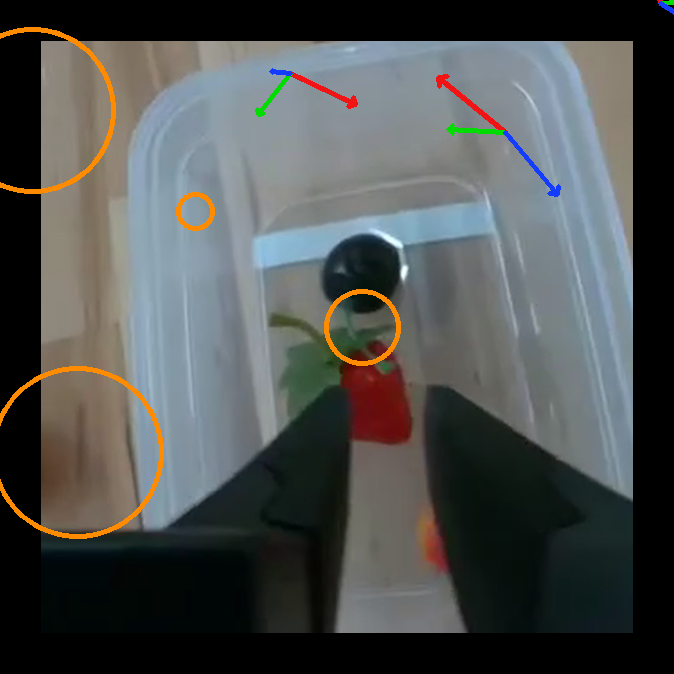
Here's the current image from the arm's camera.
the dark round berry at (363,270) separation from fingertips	78 mm
